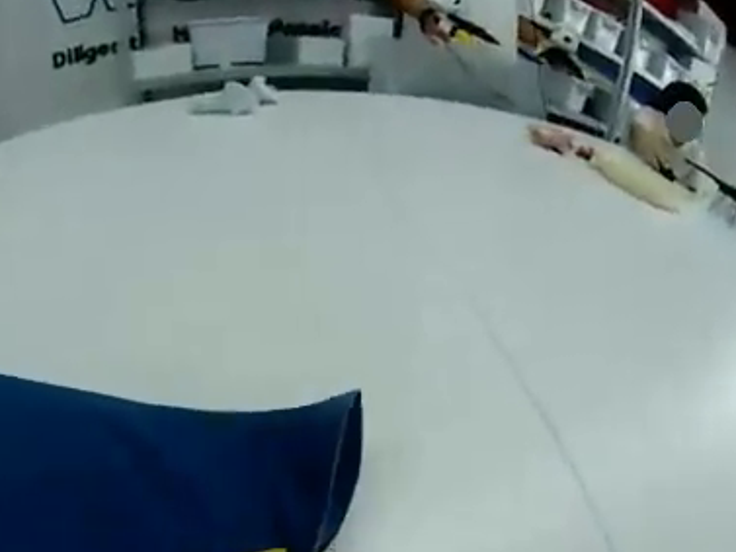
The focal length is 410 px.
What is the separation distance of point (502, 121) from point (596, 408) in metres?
0.857

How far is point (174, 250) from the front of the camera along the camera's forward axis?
0.279 meters

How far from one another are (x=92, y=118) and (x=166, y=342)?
2.644 ft

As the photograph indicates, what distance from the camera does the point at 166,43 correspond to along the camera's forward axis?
1.960 m

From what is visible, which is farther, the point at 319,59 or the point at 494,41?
the point at 319,59

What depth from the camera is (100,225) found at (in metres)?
0.307

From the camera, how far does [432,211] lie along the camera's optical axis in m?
0.381

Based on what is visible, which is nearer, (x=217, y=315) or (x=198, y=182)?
(x=217, y=315)

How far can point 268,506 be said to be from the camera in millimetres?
113

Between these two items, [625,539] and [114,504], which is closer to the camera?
[114,504]

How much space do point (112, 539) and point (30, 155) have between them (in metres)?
0.724

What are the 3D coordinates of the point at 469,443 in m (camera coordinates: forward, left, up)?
(0.177, -0.049, -0.075)

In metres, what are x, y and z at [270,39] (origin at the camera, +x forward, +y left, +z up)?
(2.160, 0.494, 1.453)

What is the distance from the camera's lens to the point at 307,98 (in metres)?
0.814

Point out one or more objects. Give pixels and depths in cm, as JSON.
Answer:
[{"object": "blue sleeve", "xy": [82, 473], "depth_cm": 11.2}]

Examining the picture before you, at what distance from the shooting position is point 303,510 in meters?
0.110

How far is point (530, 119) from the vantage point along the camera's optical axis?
3.536ft

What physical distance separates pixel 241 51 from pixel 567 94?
2.036 metres
